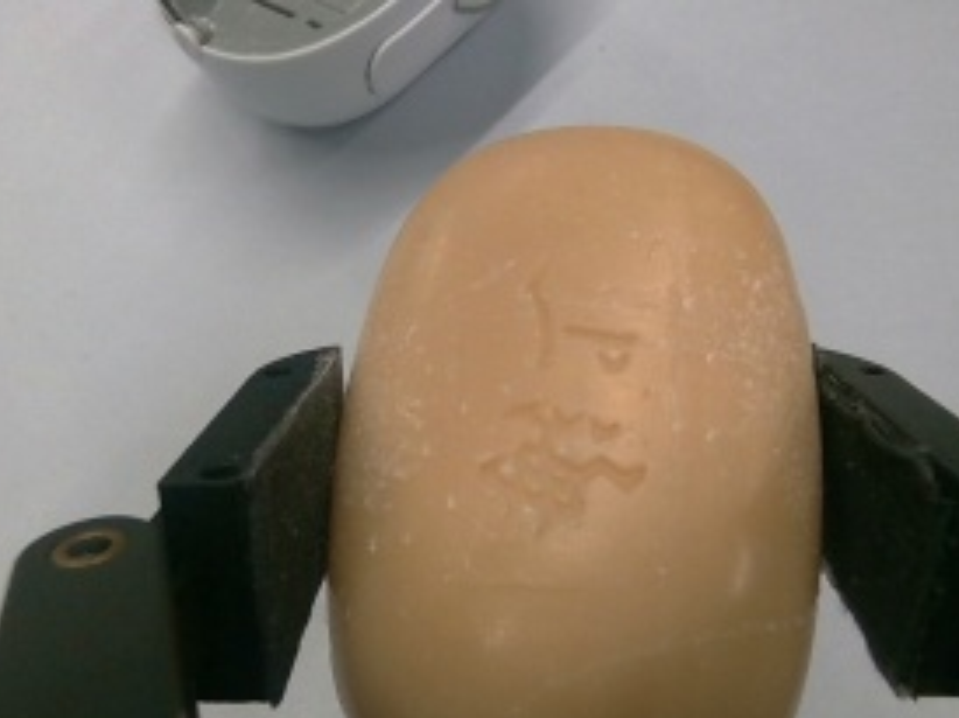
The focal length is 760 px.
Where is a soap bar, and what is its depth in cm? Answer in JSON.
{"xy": [575, 495], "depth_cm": 7.7}
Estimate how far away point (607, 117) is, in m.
0.246
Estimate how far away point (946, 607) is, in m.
0.074
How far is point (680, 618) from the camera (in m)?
0.075
